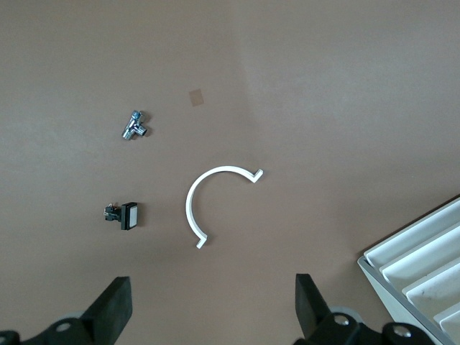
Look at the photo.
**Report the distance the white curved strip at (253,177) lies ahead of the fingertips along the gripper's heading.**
about 37.4cm

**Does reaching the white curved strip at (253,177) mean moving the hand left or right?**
right

